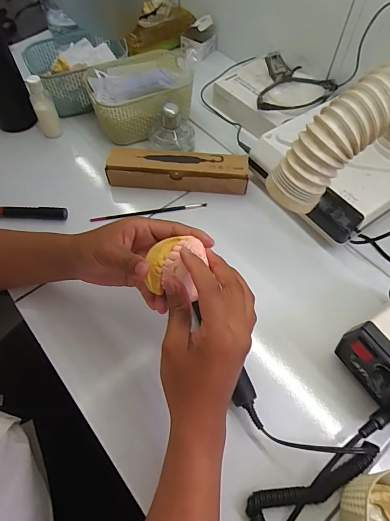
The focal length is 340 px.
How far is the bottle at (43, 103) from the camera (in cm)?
57.9
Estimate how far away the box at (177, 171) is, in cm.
53.5
